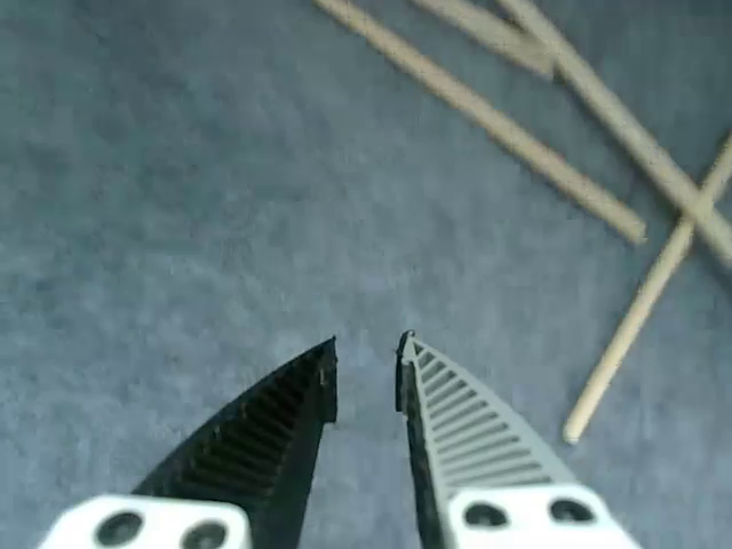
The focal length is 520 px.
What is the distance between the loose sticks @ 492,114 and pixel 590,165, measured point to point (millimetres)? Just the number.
38
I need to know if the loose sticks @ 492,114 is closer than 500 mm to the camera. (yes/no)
yes
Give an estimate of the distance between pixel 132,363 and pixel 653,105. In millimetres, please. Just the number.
210
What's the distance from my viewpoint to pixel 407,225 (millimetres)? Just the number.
186
